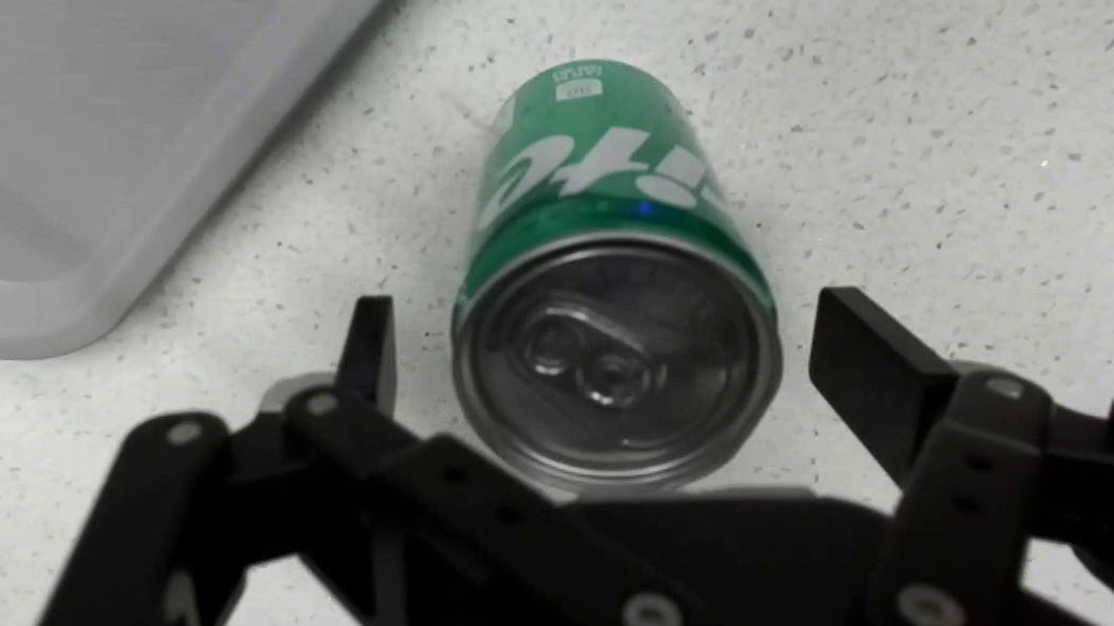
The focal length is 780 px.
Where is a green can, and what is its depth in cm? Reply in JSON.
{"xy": [618, 354], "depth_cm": 13.5}
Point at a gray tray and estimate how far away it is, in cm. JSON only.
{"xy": [59, 22], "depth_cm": 21.4}
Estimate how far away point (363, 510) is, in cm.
9.8
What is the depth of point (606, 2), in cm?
20.2
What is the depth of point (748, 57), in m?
0.21
